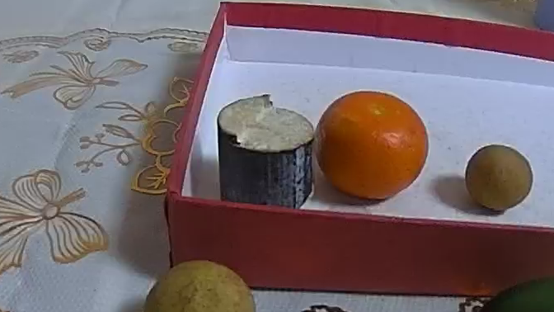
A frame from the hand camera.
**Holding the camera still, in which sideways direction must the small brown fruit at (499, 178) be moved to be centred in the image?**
left

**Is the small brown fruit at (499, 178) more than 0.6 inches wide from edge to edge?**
yes

